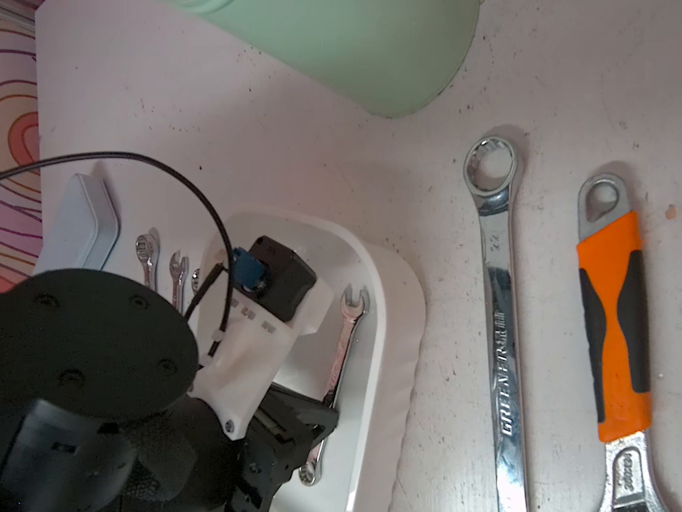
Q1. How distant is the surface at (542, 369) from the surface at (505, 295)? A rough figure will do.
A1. approx. 4cm

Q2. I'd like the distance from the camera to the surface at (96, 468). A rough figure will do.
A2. approx. 16cm

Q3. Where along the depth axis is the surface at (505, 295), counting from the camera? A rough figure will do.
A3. approx. 24cm

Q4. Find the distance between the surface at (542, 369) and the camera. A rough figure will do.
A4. approx. 22cm

